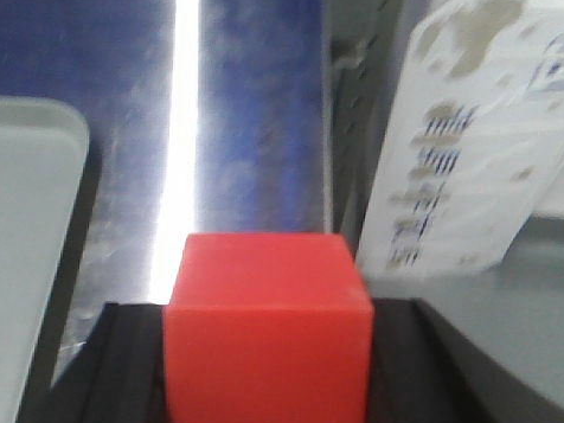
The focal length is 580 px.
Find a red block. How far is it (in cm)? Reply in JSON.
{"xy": [269, 312], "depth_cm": 8.8}
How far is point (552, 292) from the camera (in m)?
1.118
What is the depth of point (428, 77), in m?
0.776
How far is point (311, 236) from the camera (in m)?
0.118
